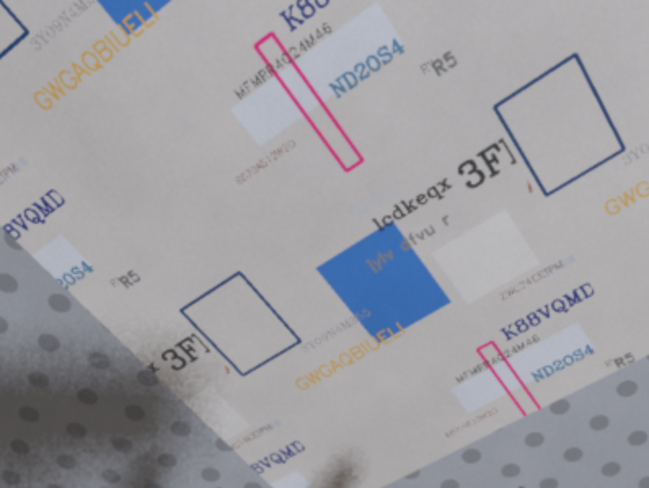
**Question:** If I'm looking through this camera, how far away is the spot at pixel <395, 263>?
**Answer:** 17.0 cm

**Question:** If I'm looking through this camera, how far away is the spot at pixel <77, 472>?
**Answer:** 20.8 cm

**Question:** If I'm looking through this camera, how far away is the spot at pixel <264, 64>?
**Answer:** 15.3 cm

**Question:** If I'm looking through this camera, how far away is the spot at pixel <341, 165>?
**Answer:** 16.1 cm

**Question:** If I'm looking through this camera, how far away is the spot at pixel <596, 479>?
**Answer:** 19.6 cm

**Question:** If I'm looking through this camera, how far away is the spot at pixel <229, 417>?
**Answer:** 19.5 cm

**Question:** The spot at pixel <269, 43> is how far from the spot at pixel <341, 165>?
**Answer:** 3.0 cm

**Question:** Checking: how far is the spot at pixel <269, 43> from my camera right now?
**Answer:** 15.1 cm

